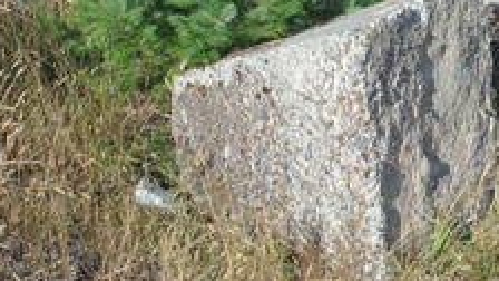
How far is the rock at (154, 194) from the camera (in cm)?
328.2
